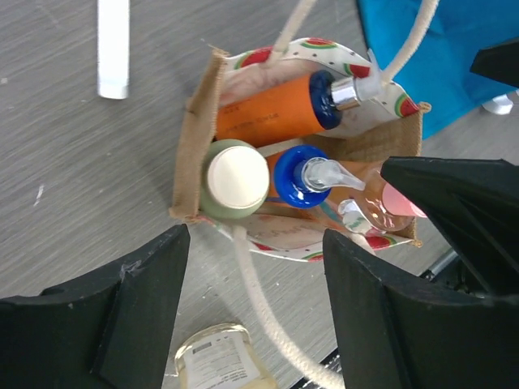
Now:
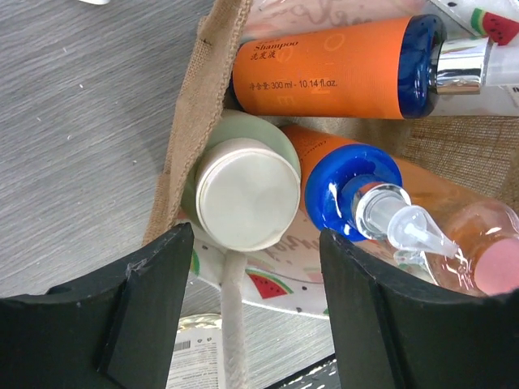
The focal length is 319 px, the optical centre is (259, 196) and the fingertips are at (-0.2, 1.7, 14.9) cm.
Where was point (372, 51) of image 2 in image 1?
[294, 94]
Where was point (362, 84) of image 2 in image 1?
[293, 112]
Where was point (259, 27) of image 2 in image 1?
[226, 96]
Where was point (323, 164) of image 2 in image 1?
[280, 161]
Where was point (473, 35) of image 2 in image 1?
[348, 76]
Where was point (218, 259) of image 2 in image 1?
[227, 229]
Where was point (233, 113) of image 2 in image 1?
[219, 141]
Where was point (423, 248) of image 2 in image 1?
[343, 185]
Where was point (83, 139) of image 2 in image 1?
[111, 191]
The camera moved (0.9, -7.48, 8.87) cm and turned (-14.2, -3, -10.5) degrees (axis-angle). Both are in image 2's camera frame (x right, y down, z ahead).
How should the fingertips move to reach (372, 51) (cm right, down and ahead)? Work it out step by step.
Same point in image 1: (294, 94)
Lens distortion: small
With the camera's turn undone = (294, 94) rotated by (14.2, 3, 10.5) degrees = (345, 8)
Shift in y = 8 − 51 = -43 px
Pixels from centre = 8 − 196 = -188 px
Depth = (focal length × move down − pixels from centre × move ahead) / shift = (319 × (-7.48) − (-188) × 8.87) / (-43) = (-2386.12 − (-1667.56)) / (-43) = -718.56 / (-43) = 16.7 cm
Right of the camera = (x − centre x) × depth / focal length = (372 − 259) × 16.7 / 319 = 5.9 cm
Down from the camera = (y − centre y) × depth / focal length = (51 − 196) × 16.7 / 319 = -7.6 cm
Offset = (right, down, depth) − fingertips = (5.9, -7.6, 16.7) − (-0.2, 1.7, 14.9) = (6.1, -9.3, 1.8) cm
Between the fingers? no
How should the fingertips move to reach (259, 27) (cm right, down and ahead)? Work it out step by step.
Same point in image 1: (226, 96)
Lens distortion: small
With the camera's turn undone = (226, 96) rotated by (14.2, 3, 10.5) degrees = (269, -3)
Shift in y = -3 − 27 = -30 px
Pixels from centre = -3 − 196 = -199 px
Depth = (focal length × move down − pixels from centre × move ahead) / shift = (319 × (-7.48) − (-199) × 8.87) / (-30) = (-2386.12 − (-1765.13)) / (-30) = -620.99 / (-30) = 20.7 cm
Right of the camera = (x − centre x) × depth / focal length = (259 − 259) × 20.7 / 319 = 0.0 cm
Down from the camera = (y − centre y) × depth / focal length = (27 − 196) × 20.7 / 319 = -11.0 cm
Offset = (right, down, depth) − fingertips = (0.0, -11.0, 20.7) − (-0.2, 1.7, 14.9) = (0.2, -12.7, 5.8) cm
Between the fingers? no
